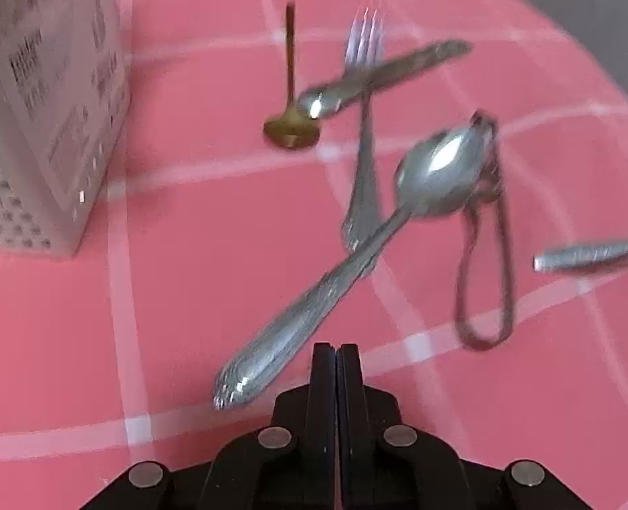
**Estimate the distance from the camera to the large ornate spoon at x=340, y=273.**
About 16.0 cm

**Is the table at x=179, y=319 set back farther from the camera than the spot at pixel x=310, y=188? True or false?**
False

**What depth would a depth sensor at the camera report for the spot at pixel x=307, y=123?**
About 19.9 cm

**What's the depth of the spot at pixel x=275, y=422 in this frame?**
About 8.6 cm

**Depth reading at the spot at pixel x=614, y=13?**
About 49.5 cm

**Between the table at x=179, y=319 and the spot at pixel x=307, y=123, what's the distance?**
About 11.4 cm

**Kindly provide the distance between the spot at pixel x=423, y=124 and the large ornate spoon at x=340, y=273.**
About 10.8 cm

